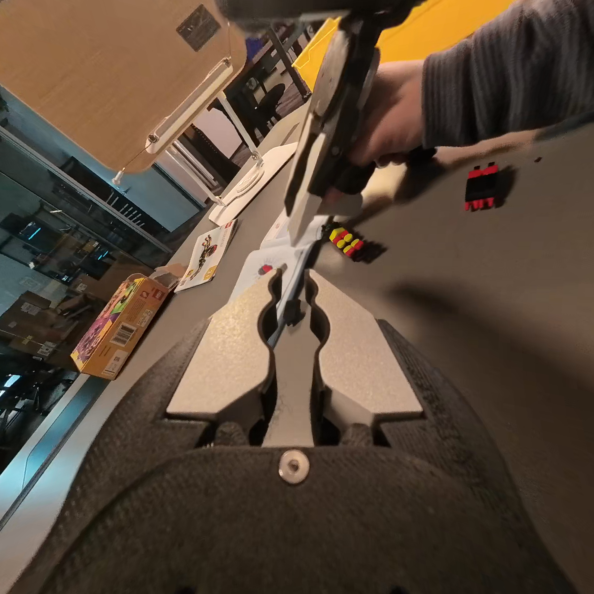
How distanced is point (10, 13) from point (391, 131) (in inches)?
21.28

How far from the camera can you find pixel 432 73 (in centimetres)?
16.2

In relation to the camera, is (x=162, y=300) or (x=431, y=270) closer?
(x=431, y=270)

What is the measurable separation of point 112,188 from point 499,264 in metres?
5.24

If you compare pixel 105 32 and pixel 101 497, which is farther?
pixel 105 32

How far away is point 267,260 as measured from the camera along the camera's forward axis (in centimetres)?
29.3

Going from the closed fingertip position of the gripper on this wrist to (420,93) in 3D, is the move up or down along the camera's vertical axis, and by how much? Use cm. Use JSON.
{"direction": "up", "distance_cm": 12.5}

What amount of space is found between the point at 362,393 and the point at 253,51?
264.5 centimetres

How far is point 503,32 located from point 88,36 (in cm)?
53.4

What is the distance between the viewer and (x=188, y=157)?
13.714ft

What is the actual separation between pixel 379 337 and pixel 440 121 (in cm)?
17.4

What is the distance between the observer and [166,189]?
3.90 m

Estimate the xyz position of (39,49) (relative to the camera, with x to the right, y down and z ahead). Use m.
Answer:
(-0.358, -0.345, 0.347)

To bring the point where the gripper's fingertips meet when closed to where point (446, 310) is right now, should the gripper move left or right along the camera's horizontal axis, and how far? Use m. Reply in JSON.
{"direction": "right", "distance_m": 0.087}

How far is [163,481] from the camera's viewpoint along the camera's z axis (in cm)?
4.8

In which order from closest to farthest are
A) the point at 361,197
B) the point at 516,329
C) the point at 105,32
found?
the point at 516,329 → the point at 361,197 → the point at 105,32

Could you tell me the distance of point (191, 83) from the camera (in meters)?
0.42

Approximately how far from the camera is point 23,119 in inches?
125.28

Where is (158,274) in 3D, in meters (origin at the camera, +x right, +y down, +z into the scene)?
(-0.228, -0.037, 0.411)

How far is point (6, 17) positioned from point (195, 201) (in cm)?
405.0

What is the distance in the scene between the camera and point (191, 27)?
16.47 inches

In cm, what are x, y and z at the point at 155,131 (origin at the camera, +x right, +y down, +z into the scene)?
(-22.1, -25.9, 38.9)

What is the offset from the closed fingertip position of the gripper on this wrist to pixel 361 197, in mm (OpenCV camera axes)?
(58, -75, 75)

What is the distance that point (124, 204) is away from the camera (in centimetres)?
419.7

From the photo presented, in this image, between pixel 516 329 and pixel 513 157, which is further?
pixel 513 157

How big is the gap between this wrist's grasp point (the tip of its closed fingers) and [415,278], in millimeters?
82

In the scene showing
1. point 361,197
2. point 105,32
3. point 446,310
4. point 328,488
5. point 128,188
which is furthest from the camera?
point 128,188
